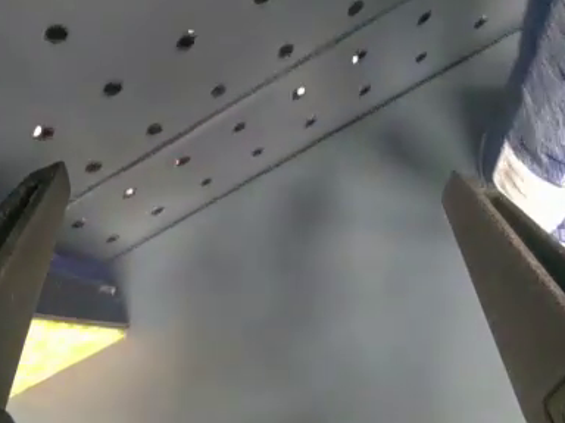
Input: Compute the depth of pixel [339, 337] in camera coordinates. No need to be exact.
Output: 7 in
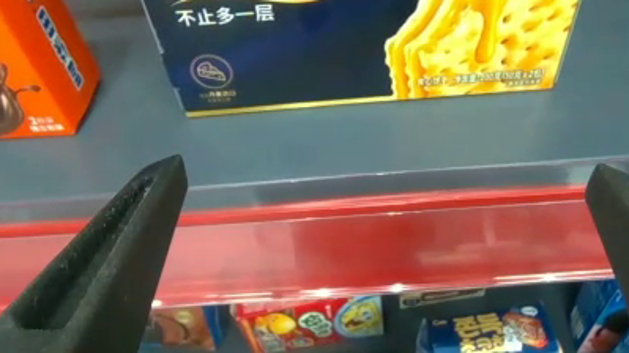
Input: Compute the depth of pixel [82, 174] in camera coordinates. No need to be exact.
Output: 10 in
